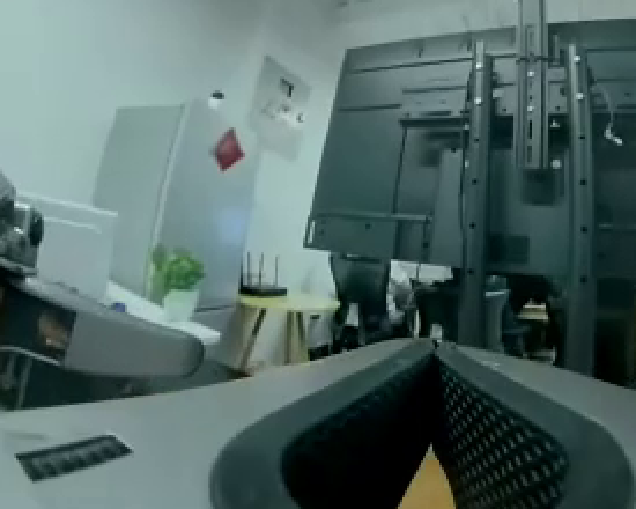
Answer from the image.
Q: Give me the depth of the surface at (359, 311). I need it in metres.
A: about 2.684 m
Q: The surface at (607, 68) — depth? I need it in metres.
A: about 0.574 m
Q: Along the optical axis, what's the offset from the surface at (519, 105) to the surface at (239, 77)? I need it in metres.
A: about 1.623 m
